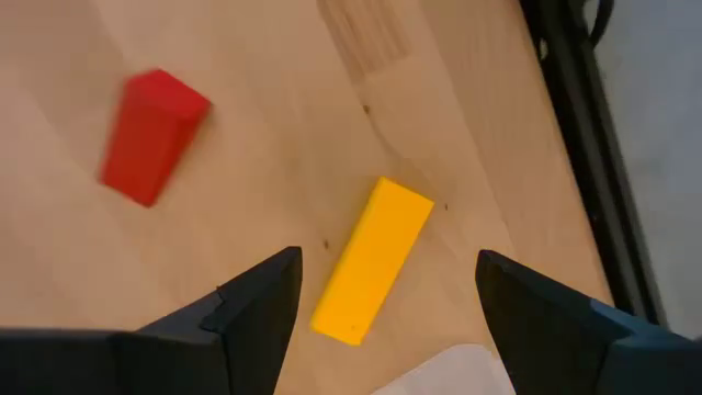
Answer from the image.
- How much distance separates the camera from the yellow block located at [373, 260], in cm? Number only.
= 19.4
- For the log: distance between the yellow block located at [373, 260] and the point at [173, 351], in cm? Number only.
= 15.4
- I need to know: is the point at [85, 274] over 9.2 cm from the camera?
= yes
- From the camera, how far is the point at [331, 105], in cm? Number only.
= 18.9
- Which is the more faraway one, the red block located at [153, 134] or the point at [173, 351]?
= red block located at [153, 134]
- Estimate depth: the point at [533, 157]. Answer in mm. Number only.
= 206
